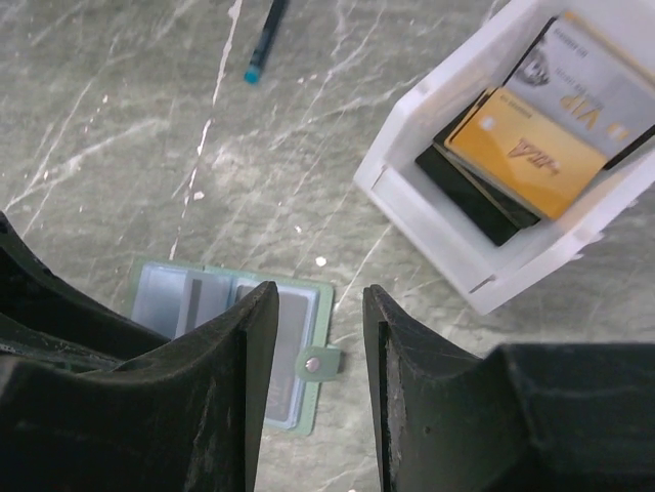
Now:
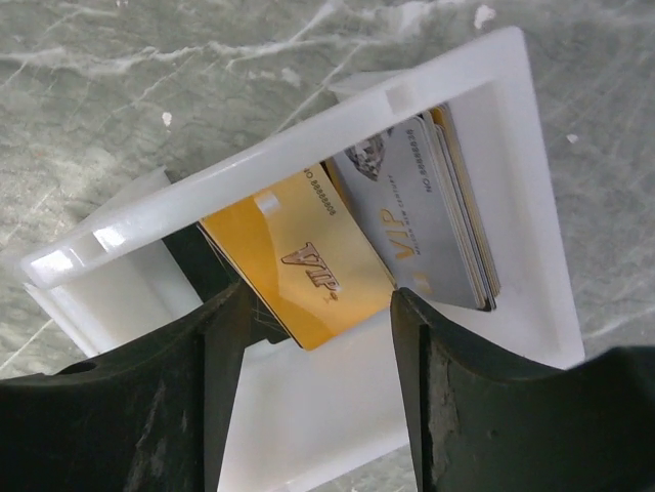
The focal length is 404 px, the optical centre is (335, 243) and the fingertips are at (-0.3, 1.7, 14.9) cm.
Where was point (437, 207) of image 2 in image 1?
[597, 59]
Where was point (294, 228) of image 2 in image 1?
[508, 133]
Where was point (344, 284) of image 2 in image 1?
[559, 160]
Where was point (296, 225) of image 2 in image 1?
[509, 130]
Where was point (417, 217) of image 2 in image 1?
[587, 80]
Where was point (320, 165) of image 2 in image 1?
[507, 93]
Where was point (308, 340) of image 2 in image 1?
[552, 209]
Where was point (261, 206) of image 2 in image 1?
[484, 125]
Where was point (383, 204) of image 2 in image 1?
[560, 95]
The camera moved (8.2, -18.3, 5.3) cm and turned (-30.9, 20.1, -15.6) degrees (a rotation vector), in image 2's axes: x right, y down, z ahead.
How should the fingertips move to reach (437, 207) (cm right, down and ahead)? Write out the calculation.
Match in image 1: (597, 59)
Lens distortion: small
With the camera's turn undone = (597, 59) rotated by (30.9, -20.1, 15.6) degrees = (568, -143)
Shift in y = -143 - 207 = -350 px
Pixels from centre = -143 - 243 = -386 px
Depth = (focal length * move down - pixels from centre * move ahead) / shift = (404 * (-18.3) - (-386) * 5.3) / (-350) = (-7393.2 - (-2045.8)) / (-350) = -5347.4 / (-350) = 15.3 cm
Right of the camera = (x - centre x) * depth / focal length = (437 - 335) * 15.3 / 404 = 3.9 cm
Down from the camera = (y - centre y) * depth / focal length = (207 - 243) * 15.3 / 404 = -1.4 cm
Offset = (right, down, depth) - fingertips = (3.9, -1.4, 15.3) - (-0.3, 1.7, 14.9) = (4.2, -3.1, 0.4) cm
Between the fingers? no
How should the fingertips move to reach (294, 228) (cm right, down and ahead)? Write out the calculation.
Match in image 1: (508, 133)
Lens distortion: small
With the camera's turn undone = (508, 133) rotated by (30.9, -20.1, 15.6) degrees = (444, -90)
Shift in y = -90 - 228 = -318 px
Pixels from centre = -90 - 243 = -333 px
Depth = (focal length * move down - pixels from centre * move ahead) / shift = (404 * (-18.3) - (-333) * 5.3) / (-318) = (-7393.2 - (-1764.9)) / (-318) = -5628.3 / (-318) = 17.7 cm
Right of the camera = (x - centre x) * depth / focal length = (294 - 335) * 17.7 / 404 = -1.8 cm
Down from the camera = (y - centre y) * depth / focal length = (228 - 243) * 17.7 / 404 = -0.7 cm
Offset = (right, down, depth) - fingertips = (-1.8, -0.7, 17.7) - (-0.3, 1.7, 14.9) = (-1.5, -2.4, 2.8) cm
Between the fingers? no
